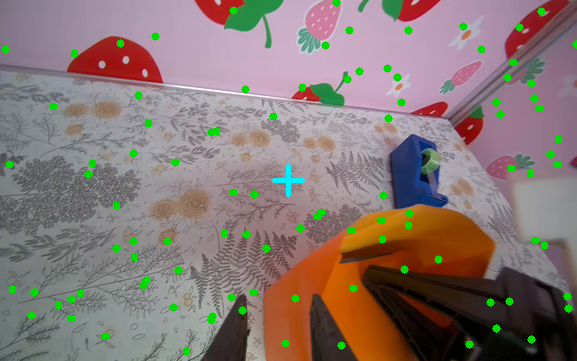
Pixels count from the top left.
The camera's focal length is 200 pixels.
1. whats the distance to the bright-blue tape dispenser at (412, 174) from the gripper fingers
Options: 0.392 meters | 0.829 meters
0.392 meters
